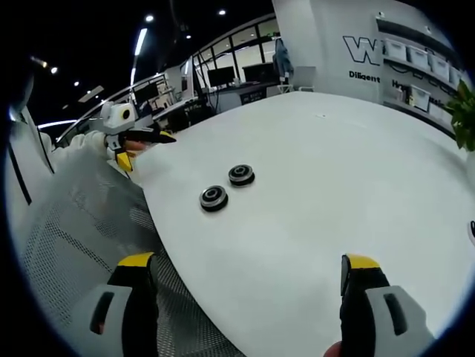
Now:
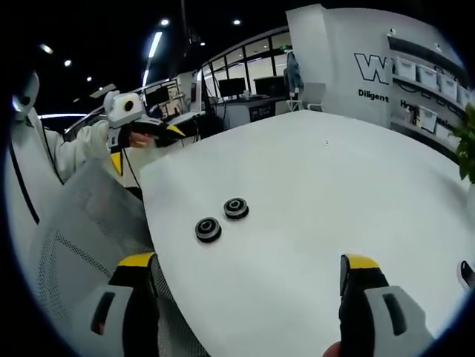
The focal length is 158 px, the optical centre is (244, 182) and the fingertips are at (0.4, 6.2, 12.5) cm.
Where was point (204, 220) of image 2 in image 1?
[209, 188]
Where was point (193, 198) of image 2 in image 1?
[193, 175]
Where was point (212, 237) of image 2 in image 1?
[218, 205]
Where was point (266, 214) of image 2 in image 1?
[270, 182]
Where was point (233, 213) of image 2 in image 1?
[238, 179]
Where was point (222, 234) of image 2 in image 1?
[228, 202]
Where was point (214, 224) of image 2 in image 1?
[219, 192]
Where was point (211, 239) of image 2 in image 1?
[216, 208]
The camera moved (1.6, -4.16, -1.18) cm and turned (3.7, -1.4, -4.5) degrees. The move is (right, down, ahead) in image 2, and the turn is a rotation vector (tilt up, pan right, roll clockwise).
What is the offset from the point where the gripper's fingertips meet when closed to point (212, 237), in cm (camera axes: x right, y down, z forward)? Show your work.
Same point in image 1: (218, 205)
Lens distortion: too large to triangulate
Estimated depth ≈ 23.2 cm
Right of the camera ≈ -5.1 cm
Down from the camera ≈ 8.5 cm
Offset = (right, down, depth) - fingertips = (-5.1, 8.5, 23.2) - (0.4, 6.2, 12.5) = (-5.5, 2.3, 10.7) cm
Would closing now pinch that exact spot? no
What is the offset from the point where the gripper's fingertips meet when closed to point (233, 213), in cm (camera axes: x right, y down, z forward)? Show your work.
Same point in image 1: (238, 179)
Lens distortion: small
Without the rotation = (238, 179) rotated by (-3.7, 1.4, 4.5) degrees = (242, 189)
Shift in y = 189 - 213 = -24 px
Pixels from centre = 189 - 182 = 7 px
Depth = (focal length · move down - pixels from centre · move ahead) / shift = (158 · (-4.16) - 7 · (-1.18)) / (-24) = (-657.28 - (-8.26)) / (-24) = -649.02 / (-24) = 27.0 cm
Right of the camera ≈ -2.0 cm
Down from the camera ≈ 5.4 cm
Offset = (right, down, depth) - fingertips = (-2.0, 5.4, 27.0) - (0.4, 6.2, 12.5) = (-2.4, -0.8, 14.5) cm
Would closing now pinch that exact spot? no
